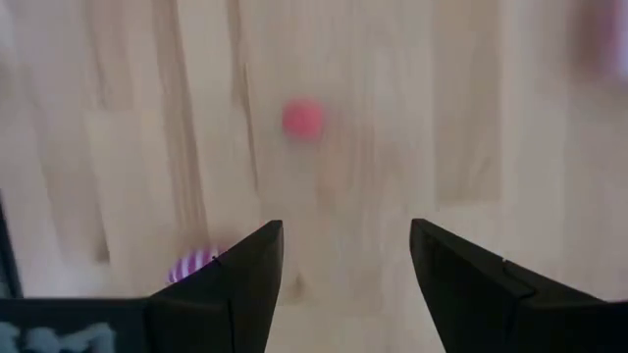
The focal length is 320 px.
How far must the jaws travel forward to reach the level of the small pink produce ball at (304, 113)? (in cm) 15.0 centimetres
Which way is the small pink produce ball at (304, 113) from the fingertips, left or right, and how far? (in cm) 1.9 centimetres to the left
